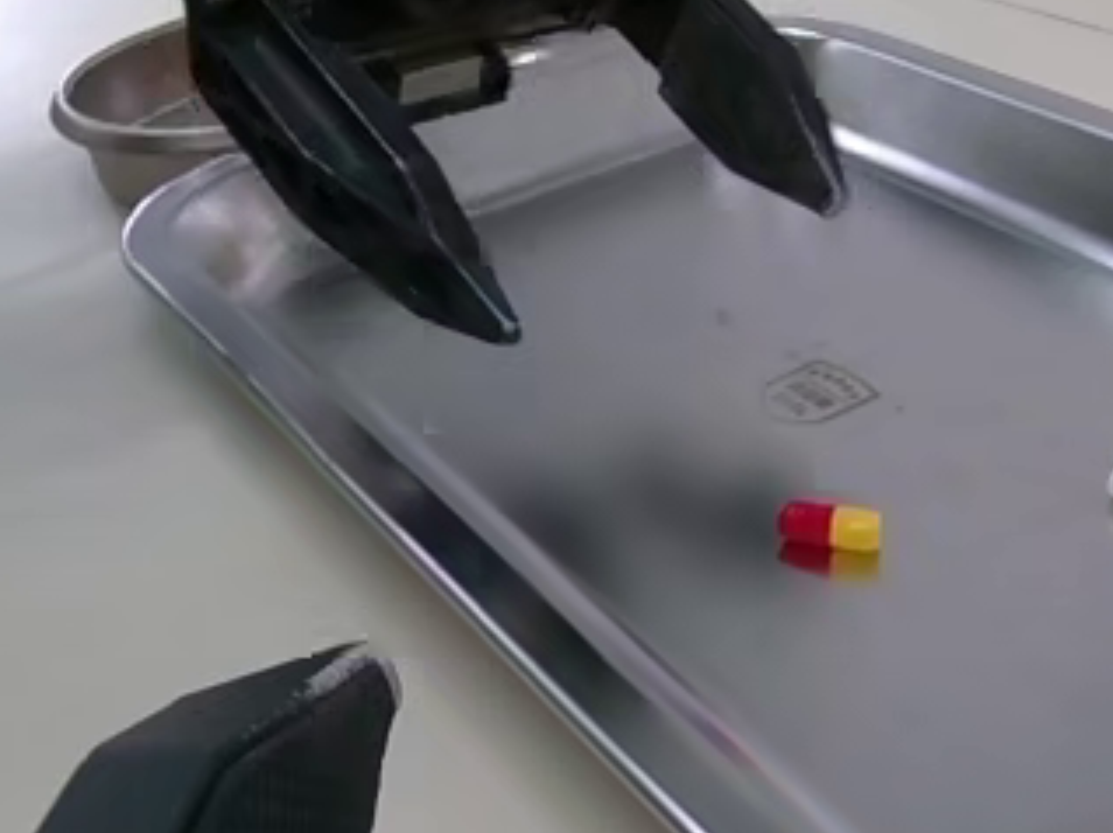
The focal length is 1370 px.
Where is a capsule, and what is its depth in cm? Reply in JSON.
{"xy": [841, 530], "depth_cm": 23.7}
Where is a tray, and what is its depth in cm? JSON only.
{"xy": [1013, 768], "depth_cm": 20.1}
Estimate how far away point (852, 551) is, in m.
0.242
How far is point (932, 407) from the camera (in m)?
0.277
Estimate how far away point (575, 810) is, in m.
0.200
